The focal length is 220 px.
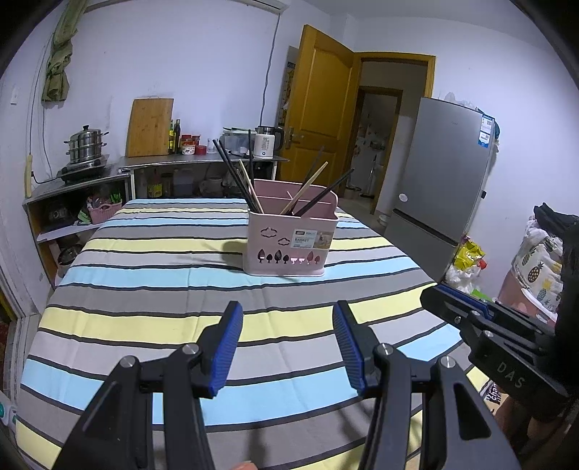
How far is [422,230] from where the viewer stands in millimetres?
1135

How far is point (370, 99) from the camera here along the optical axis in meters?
2.925

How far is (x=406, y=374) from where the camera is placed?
0.060 metres

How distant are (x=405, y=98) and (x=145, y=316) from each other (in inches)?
137.27

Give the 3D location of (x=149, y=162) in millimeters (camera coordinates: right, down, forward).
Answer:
(-782, -493, 1035)

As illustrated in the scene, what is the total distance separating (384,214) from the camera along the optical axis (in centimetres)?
302.7

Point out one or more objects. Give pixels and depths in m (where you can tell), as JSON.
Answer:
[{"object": "steamer pot", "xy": [86, 145]}, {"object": "refrigerator", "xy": [445, 181], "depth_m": 0.966}, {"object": "striped tabletop", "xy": [151, 275], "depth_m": 0.313}]

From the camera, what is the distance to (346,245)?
0.512m

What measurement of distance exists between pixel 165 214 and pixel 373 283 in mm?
513

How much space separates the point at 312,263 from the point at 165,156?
142.7 cm

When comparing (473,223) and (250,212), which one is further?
(473,223)

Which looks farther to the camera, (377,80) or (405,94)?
(377,80)

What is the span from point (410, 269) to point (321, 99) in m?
1.754

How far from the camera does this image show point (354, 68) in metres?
1.584

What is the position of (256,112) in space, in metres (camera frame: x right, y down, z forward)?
(-0.263, -1.179, 1.664)

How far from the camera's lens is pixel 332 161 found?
80.46 inches

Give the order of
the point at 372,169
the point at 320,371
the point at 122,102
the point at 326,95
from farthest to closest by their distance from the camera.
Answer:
the point at 372,169, the point at 326,95, the point at 122,102, the point at 320,371

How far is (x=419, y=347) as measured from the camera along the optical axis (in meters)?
0.266
